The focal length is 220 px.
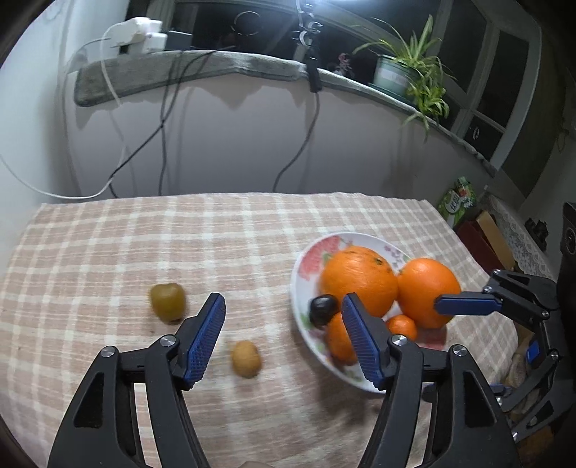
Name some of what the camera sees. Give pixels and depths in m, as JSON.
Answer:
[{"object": "green-brown fruit", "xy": [167, 302], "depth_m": 0.150}, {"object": "dark plum", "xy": [322, 310], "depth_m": 0.155}, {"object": "small brown fruit", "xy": [246, 358], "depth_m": 0.139}, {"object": "flowered plate", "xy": [301, 268], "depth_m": 0.196}, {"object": "potted plant", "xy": [407, 71], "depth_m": 0.371}]

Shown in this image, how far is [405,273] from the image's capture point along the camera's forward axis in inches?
7.13

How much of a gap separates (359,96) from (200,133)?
1.088 feet

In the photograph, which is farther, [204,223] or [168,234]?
[204,223]

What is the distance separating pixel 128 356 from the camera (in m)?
0.06

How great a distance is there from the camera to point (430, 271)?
0.549ft

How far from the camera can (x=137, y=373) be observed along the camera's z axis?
0.193ft

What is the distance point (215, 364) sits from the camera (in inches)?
5.81

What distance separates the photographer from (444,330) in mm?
172

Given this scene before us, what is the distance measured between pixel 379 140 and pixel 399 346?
1.751 ft

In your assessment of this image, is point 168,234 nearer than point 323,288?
No

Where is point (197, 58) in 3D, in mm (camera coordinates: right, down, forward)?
(-140, -292, 246)

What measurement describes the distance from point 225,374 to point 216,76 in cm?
41.3

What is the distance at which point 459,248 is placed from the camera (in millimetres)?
359

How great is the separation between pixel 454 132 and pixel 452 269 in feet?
6.31

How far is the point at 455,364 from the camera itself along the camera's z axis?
0.05 metres

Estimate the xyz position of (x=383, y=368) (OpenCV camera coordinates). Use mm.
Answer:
(36, 47, 65)

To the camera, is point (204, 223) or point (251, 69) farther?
point (251, 69)
